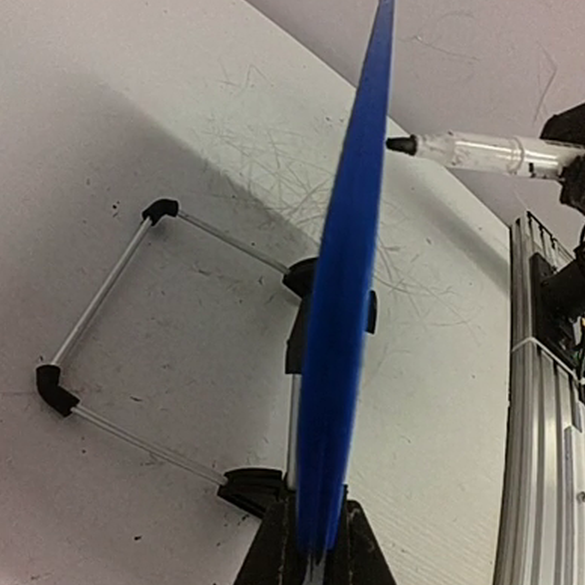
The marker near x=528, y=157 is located 0.096 m from the end effector's fingertips.
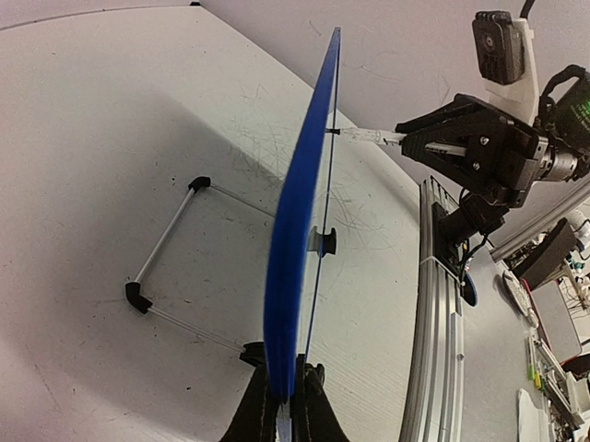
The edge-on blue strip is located 0.067 m from the end effector's fingertips.
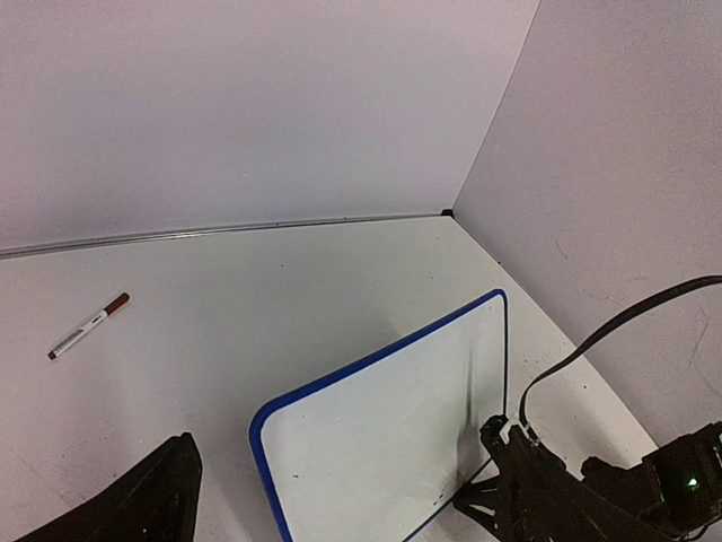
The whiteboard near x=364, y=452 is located 0.183 m from the end effector's fingertips.
